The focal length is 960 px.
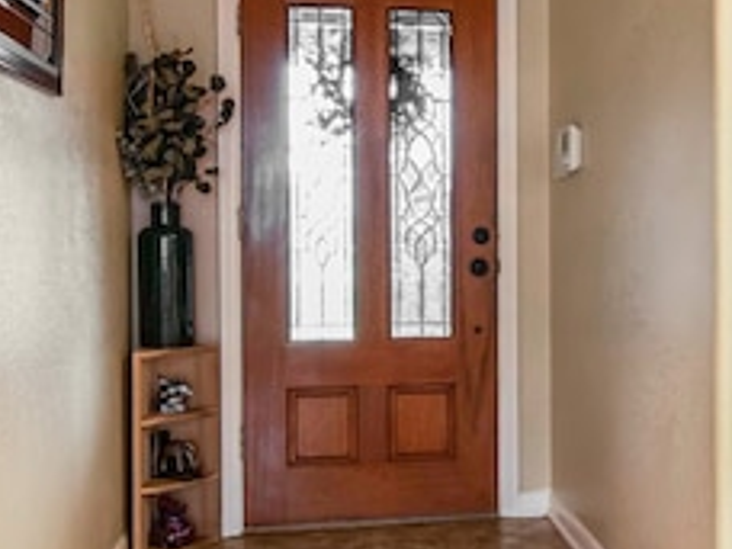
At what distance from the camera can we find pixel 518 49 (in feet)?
12.2

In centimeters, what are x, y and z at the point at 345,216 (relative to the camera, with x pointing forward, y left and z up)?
(376, 6, 23)

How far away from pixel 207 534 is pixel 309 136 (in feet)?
5.04

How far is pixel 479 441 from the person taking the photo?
3.82 metres

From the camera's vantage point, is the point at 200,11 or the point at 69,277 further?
the point at 200,11

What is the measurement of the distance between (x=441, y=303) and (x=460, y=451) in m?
0.59

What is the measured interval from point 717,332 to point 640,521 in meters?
0.82

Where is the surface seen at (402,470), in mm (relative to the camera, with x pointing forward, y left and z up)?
(3819, -164, -761)

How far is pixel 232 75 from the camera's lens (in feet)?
12.1

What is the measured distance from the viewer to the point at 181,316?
141 inches

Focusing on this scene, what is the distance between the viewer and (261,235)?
3.74 metres

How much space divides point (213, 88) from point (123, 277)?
751 millimetres

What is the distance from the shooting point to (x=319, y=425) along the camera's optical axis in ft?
12.5

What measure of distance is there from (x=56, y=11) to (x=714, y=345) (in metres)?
1.78

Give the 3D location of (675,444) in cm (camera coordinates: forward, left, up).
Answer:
(239, -79, -43)

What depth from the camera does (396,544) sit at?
3556 millimetres

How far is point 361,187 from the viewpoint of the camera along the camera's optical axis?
3742mm

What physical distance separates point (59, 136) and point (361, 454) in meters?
1.76

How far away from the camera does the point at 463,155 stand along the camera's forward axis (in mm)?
3742
